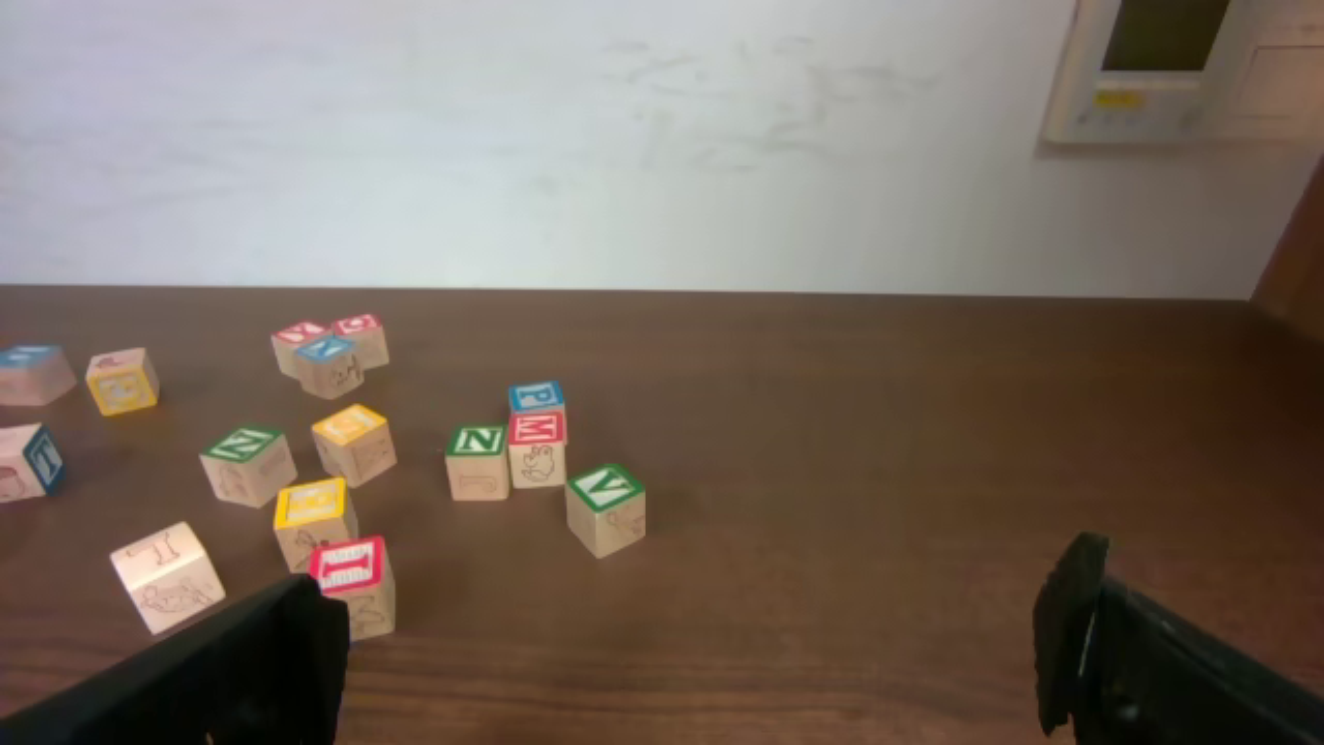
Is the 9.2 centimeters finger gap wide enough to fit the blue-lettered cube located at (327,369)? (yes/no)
yes

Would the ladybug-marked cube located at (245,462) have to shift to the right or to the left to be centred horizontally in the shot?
right

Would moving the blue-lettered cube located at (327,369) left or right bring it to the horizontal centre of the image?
right

